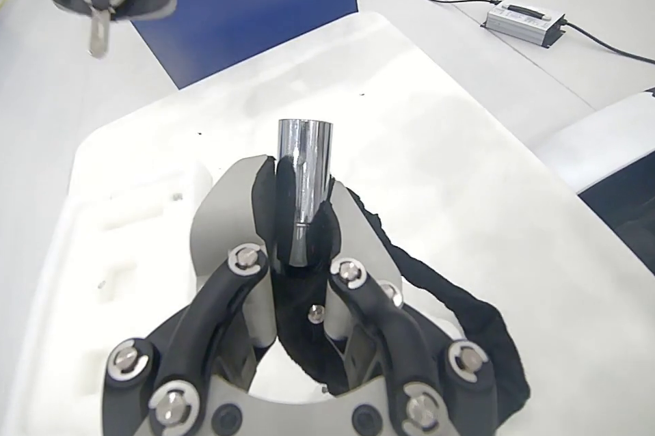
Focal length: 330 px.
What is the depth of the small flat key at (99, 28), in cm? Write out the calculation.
Real size ≈ 2.1 cm
Opposite edges: (96, 58), (101, 11)
Apparent size = sqrt((101 - 96)^2 + (58 - 11)^2) = 47 px
Distance = focal length * real size / apparent size = 330 * 2.1 / 47 = 14.7 cm
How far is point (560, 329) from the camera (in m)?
0.252
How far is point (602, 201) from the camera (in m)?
0.569
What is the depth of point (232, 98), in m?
0.542
